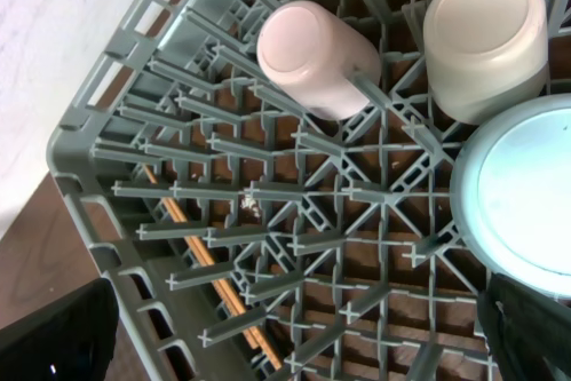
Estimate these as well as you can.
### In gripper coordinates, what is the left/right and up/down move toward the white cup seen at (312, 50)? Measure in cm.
1.1 cm right / 4.4 cm up

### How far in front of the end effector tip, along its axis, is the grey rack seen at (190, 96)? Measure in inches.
11.4 in

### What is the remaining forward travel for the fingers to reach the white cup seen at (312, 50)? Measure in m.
0.175 m

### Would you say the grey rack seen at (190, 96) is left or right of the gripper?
left

